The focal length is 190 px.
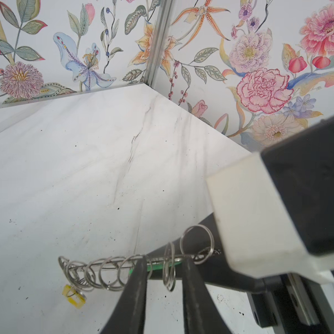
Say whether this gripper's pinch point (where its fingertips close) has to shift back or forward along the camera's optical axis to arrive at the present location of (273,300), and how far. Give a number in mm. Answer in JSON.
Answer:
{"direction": "forward", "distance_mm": 26}

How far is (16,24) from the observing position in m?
0.367

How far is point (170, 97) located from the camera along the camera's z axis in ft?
2.578

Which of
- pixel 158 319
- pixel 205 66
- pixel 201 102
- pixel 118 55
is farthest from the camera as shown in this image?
pixel 201 102

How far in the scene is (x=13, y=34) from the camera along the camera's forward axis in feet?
1.216

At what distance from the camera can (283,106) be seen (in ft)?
1.910

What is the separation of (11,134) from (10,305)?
10.97 inches

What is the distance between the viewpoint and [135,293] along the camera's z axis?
0.235 feet

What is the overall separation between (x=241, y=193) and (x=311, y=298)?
0.286ft

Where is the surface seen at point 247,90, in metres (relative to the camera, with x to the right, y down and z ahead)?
(0.265, -0.238, 0.619)

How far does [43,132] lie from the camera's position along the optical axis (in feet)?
1.243

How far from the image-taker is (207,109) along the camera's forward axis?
716mm

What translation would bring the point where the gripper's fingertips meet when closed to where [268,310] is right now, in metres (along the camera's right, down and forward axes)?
(0.072, 0.045, 0.039)

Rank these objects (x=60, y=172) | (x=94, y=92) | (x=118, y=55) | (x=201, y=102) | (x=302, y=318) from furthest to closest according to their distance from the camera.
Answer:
(x=201, y=102) → (x=118, y=55) → (x=94, y=92) → (x=60, y=172) → (x=302, y=318)

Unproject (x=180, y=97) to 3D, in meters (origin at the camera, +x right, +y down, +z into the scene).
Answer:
(0.055, -0.267, 0.758)

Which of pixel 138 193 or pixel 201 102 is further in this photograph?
pixel 201 102

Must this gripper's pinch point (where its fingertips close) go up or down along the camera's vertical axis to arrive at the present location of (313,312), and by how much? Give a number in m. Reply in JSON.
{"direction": "down", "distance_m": 0.021}

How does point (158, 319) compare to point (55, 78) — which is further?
point (55, 78)

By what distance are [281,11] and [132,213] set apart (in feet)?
2.042

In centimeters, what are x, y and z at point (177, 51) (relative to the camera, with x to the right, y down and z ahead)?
(4.0, -40.7, 69.5)

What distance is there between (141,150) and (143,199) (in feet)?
0.440

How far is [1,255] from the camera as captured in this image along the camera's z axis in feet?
0.728

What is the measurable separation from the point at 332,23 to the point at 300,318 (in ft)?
2.099

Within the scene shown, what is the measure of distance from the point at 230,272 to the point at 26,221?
271 mm

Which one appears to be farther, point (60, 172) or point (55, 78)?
point (55, 78)

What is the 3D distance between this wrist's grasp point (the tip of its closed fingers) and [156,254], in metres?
0.042

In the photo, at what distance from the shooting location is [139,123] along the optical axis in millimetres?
518
